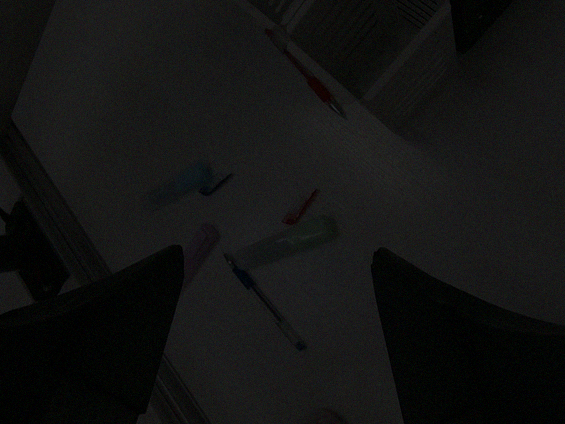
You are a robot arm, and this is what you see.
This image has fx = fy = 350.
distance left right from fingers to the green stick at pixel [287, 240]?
2 mm right

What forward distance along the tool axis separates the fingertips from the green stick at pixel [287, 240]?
118 mm

